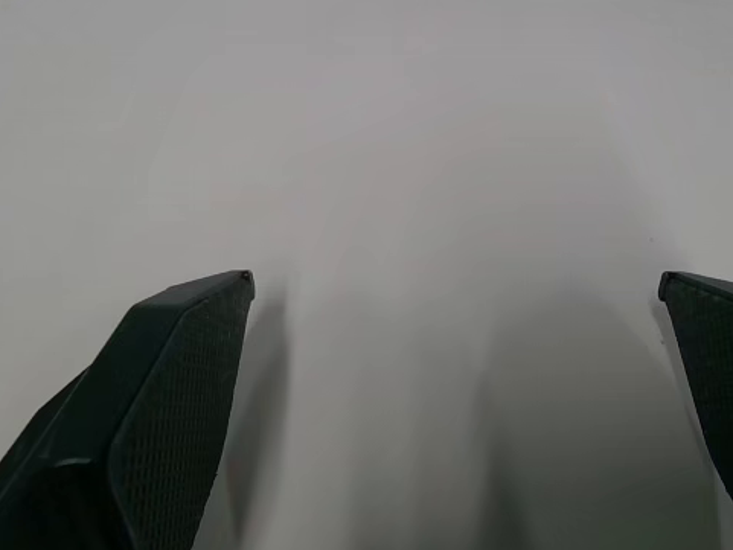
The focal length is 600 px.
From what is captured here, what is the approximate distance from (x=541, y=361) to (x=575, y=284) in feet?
0.067

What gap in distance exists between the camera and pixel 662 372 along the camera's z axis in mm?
102

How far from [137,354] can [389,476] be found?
0.149 feet

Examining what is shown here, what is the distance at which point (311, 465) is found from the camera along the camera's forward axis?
3.84 inches

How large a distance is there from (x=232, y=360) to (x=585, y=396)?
58 millimetres

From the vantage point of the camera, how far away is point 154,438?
66 millimetres

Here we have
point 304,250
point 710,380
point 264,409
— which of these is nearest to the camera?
point 710,380

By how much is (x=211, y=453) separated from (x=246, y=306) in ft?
0.076

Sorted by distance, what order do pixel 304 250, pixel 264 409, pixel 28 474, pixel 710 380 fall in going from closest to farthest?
pixel 28 474
pixel 710 380
pixel 264 409
pixel 304 250

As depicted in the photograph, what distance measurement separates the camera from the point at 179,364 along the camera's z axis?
7.3cm

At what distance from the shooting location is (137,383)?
0.213 feet

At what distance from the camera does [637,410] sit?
98 millimetres

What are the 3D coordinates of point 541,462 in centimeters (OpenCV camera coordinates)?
(2.8, 3.0, 9.5)

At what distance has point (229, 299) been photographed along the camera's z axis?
0.090 meters

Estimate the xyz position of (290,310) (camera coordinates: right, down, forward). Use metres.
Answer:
(-0.015, 0.007, 0.119)

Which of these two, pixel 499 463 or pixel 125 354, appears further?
pixel 499 463

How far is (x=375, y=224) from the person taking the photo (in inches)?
5.29

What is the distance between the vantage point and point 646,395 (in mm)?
99

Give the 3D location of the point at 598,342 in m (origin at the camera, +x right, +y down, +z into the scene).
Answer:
(0.042, 0.012, 0.107)

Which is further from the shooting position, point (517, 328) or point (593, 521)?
point (517, 328)

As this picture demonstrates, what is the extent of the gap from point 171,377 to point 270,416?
3.7cm

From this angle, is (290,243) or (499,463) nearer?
(499,463)
